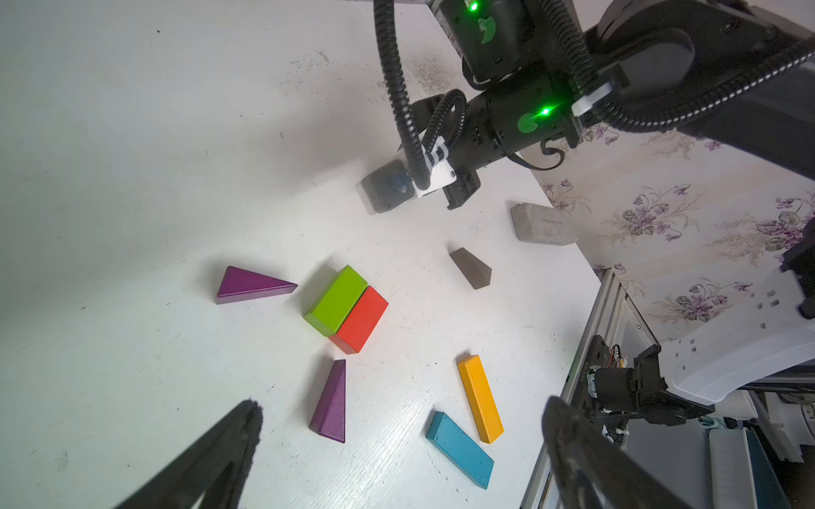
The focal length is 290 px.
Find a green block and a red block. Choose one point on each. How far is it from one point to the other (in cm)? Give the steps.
Green block: pixel (329, 311), depth ≈ 27.1 cm
Red block: pixel (358, 325), depth ≈ 28.3 cm
Gap in the image plane ≈ 2.9 cm
Depth gap = 28.3 − 27.1 = 1.2 cm
Straight-line distance = √(gap in the image plane² + depth gap²) = √(2.9² + 1.2²) = 3.1 cm
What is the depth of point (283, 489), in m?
0.23
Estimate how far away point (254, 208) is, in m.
0.29
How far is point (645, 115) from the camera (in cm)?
18.1
